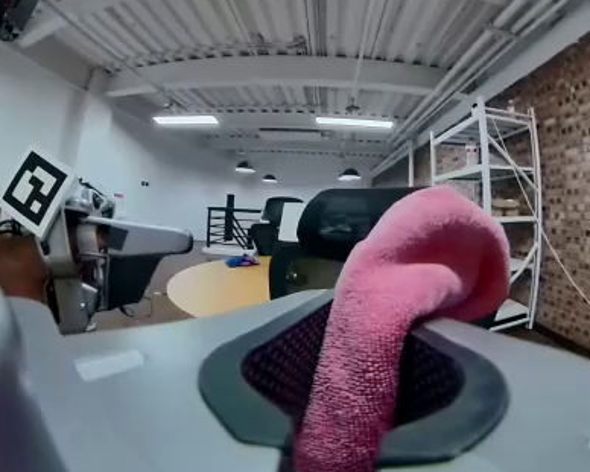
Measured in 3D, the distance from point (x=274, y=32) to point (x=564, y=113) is 2.90 metres.
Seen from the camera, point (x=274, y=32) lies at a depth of 1.93 metres.
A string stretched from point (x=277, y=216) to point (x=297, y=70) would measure 1.89 metres.
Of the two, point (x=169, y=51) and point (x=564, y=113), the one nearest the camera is point (x=564, y=113).
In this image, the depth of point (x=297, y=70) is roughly 2.31 metres.
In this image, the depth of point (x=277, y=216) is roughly 1.69 metres.
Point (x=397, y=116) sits 3.69 metres from the camera.
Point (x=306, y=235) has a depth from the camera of 0.54 metres.
